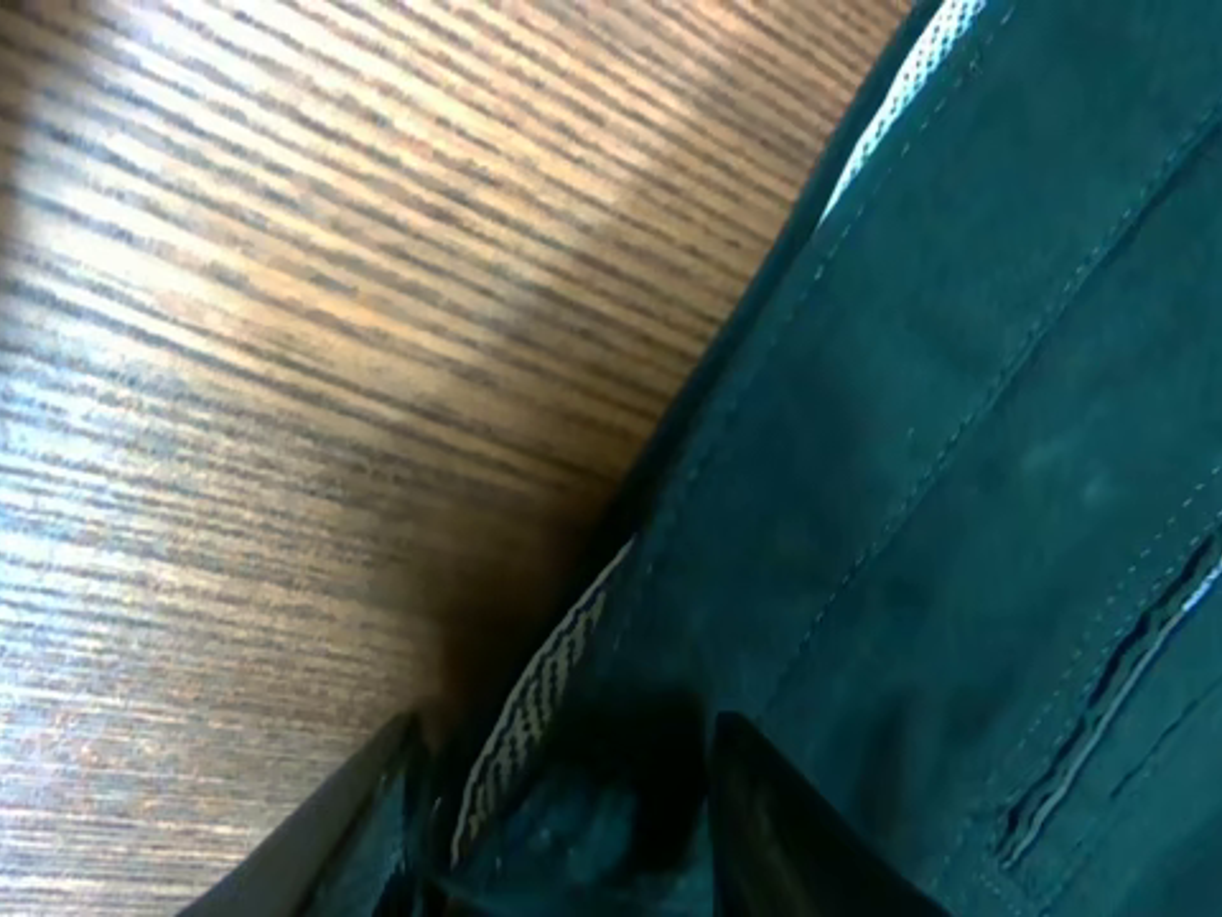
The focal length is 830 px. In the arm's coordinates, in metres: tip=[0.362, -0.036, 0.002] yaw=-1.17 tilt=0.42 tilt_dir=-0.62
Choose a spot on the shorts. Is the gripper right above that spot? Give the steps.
Shorts: pixel (1034, 383)
Where the gripper would land: (541, 708)
Error right in the picture ≈ 0.077 m
Error up in the picture ≈ 0.038 m
Picture right, in the arm's axes = (cos(yaw), sin(yaw)) = (cos(-1.17), sin(-1.17)) = (0.390, -0.921)
Picture up, in the arm's axes = (-sin(yaw), cos(yaw)) = (0.921, 0.390)
Move = error right × picture right + error up × picture up = 0.077 × (0.390, -0.921) + 0.038 × (0.921, 0.390) = (0.065, -0.056) m
Target = tip + move = (0.362, -0.036) + (0.065, -0.056) = (0.427, -0.092) m
Length of the move = √(0.065² + (-0.056)²) = 0.086 m
Lined up (within 0.02 m)? 0.086 ≥ 0.02, so no
